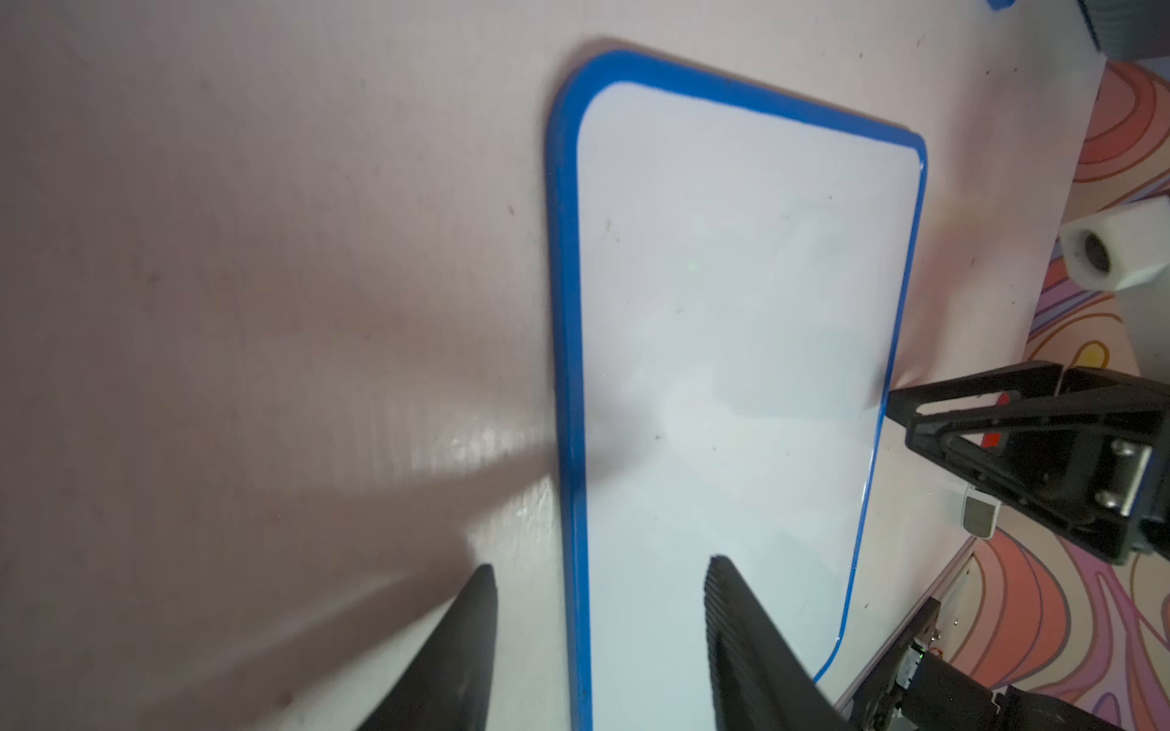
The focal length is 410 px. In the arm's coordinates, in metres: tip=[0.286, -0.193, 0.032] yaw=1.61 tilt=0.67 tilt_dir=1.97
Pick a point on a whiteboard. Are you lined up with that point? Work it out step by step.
Whiteboard: at (737, 201)
Spot straight below the gripper: (541, 540)
Gap right in the image ≈ 0.068 m
Gap up in the image ≈ 0.084 m
Image right, in the arm's axes = (cos(yaw), sin(yaw)) = (cos(1.61), sin(1.61)) = (-0.039, 0.999)
Image up, in the arm's axes = (-sin(yaw), cos(yaw)) = (-0.999, -0.039)
Move = gap right × image right + gap up × image up = 0.068 × (-0.039, 0.999) + 0.084 × (-0.999, -0.039) = (-0.087, 0.065) m
Target = tip + move = (0.286, -0.193) + (-0.087, 0.065) = (0.199, -0.128) m
Length of the move = √((-0.087)² + 0.065²) = 0.109 m
Lined up (within 0.02 m)? 0.109 ≥ 0.02, so no
